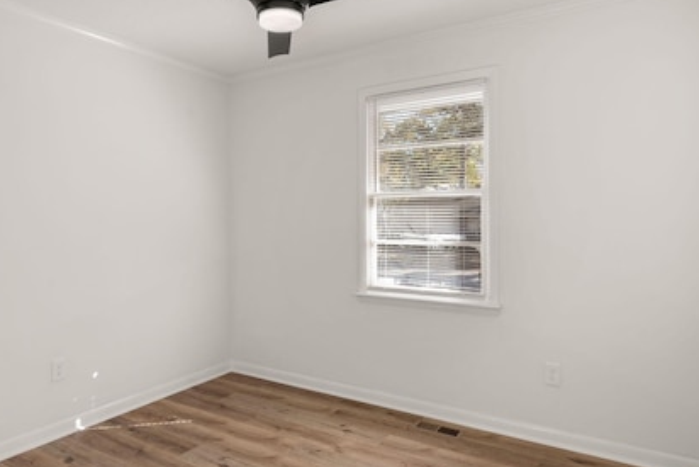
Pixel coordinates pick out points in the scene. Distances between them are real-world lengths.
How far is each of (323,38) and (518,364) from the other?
95.3 inches

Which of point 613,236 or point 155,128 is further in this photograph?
point 155,128

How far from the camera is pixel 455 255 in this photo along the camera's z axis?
3.41 meters

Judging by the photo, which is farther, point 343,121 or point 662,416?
point 343,121

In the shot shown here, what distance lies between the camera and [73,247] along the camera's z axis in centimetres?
303

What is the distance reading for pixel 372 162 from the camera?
12.0 feet

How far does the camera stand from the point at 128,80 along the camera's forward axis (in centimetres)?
336

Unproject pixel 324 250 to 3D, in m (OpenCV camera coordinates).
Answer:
(-0.20, 0.13, 3.82)

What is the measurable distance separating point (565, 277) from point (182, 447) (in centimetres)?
242

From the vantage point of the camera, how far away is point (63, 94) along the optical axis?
2.95 meters

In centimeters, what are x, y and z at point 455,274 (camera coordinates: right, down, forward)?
(68, 27, 340)

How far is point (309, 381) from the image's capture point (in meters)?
3.89

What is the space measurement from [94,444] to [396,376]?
1964mm

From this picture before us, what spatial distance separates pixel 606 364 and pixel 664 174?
1.05m

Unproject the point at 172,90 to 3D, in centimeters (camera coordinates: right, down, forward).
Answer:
(-136, -108, 371)

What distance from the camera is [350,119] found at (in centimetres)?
367

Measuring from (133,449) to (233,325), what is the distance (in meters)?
1.56

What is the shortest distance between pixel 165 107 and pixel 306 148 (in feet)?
3.62

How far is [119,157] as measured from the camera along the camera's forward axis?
331cm

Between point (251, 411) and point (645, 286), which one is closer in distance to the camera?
point (645, 286)

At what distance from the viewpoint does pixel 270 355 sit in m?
4.08
